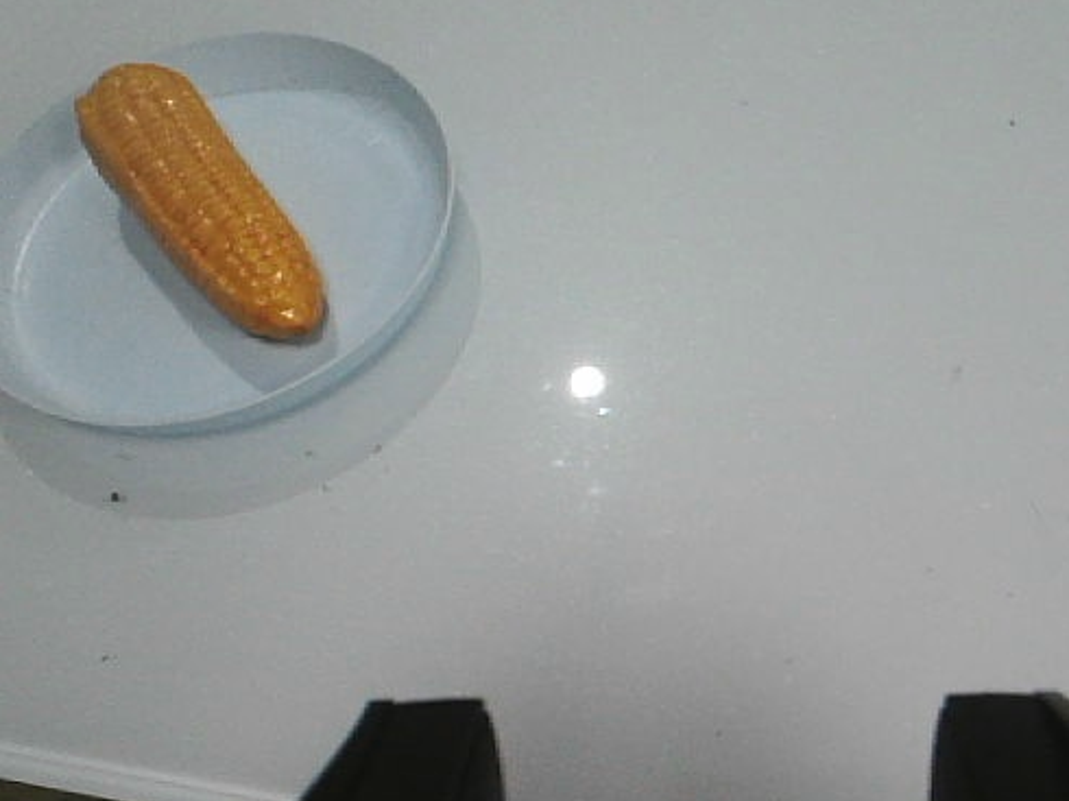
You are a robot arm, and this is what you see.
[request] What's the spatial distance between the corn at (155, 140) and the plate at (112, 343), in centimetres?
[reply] 7.4 centimetres.
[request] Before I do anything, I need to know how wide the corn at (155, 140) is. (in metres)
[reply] 0.040 metres.
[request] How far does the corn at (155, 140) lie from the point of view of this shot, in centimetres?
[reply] 38.4 centimetres.
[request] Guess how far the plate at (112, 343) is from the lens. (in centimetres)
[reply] 39.3 centimetres.
